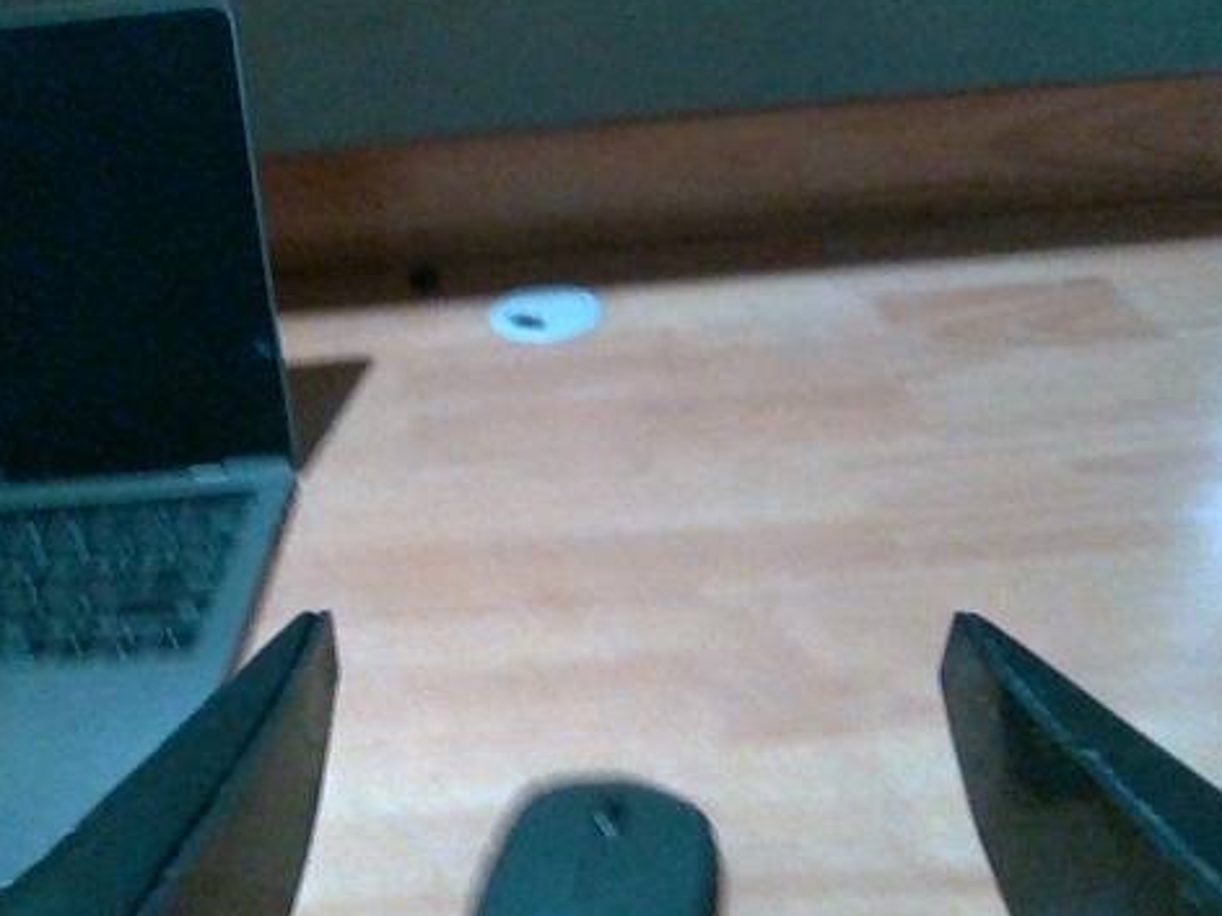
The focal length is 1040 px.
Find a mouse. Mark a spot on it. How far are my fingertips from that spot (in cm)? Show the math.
Where the fingertips would meet: pixel (614, 643), depth ≈ 10.0 cm
Mouse: pixel (603, 878), depth ≈ 25.8 cm
Ahead = object depth - fingertip depth = 25.8 - 10.0 = 15.8 cm
Right of the fingertips ≈ 1.0 cm
Down from the fingertips ≈ 9.5 cm
Total distance = √(ahead² + right² + down²) = √(15.8² + 1.0² + 9.5²) = 18.5 cm
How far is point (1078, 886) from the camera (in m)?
0.08
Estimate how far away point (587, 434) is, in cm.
48.8
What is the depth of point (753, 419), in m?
0.48
